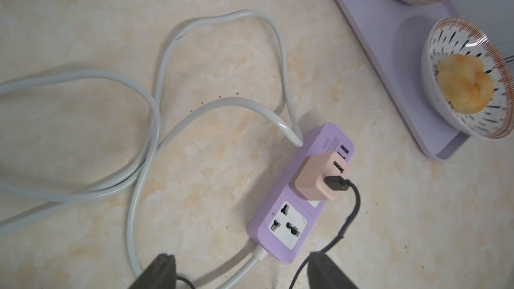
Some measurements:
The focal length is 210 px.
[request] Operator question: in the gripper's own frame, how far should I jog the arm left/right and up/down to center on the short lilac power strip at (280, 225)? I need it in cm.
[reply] Move 4.9 cm to the right and 8.9 cm down.
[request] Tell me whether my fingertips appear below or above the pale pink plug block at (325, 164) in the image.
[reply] The fingertips appear below the pale pink plug block at (325, 164) in the image.
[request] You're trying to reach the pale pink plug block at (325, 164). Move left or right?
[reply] Right.
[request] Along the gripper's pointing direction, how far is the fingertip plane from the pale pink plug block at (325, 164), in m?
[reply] 0.108 m in the pointing direction.
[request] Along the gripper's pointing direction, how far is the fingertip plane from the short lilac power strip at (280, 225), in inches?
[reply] Looks like 3.5 in.
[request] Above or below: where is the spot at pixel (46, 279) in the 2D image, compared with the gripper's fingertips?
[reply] In the 2D image, the spot at pixel (46, 279) is below the gripper's fingertips.
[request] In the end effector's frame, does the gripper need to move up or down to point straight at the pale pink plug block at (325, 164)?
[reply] In gripper coordinates, the vertical direction toward the pale pink plug block at (325, 164) is down.
